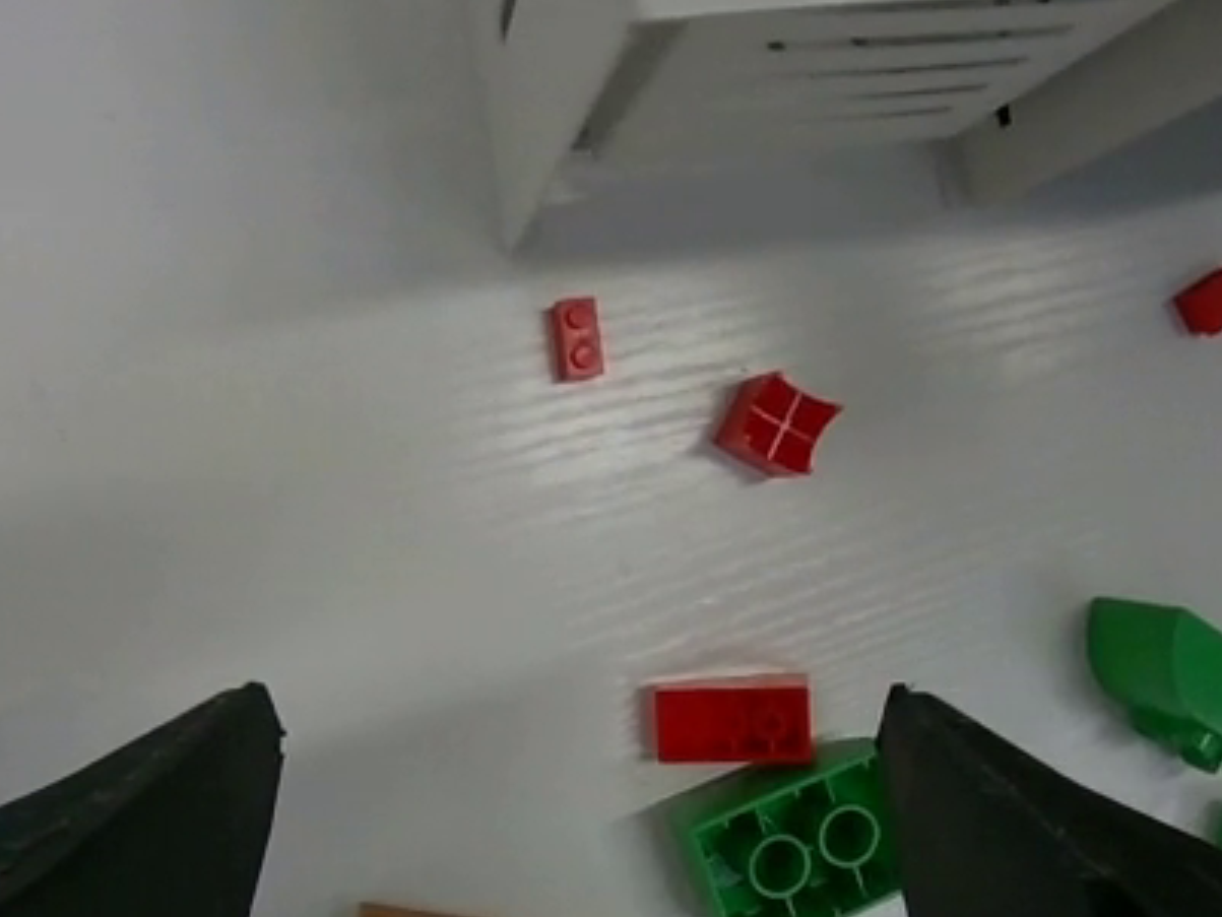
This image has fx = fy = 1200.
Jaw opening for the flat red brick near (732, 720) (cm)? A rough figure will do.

2 centimetres.

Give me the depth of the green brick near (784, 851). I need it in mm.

249 millimetres.

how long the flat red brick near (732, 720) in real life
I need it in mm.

35 millimetres.

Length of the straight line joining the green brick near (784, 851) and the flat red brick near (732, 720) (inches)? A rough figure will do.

1 inch.

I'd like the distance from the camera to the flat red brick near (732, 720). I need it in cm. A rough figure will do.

25 centimetres.

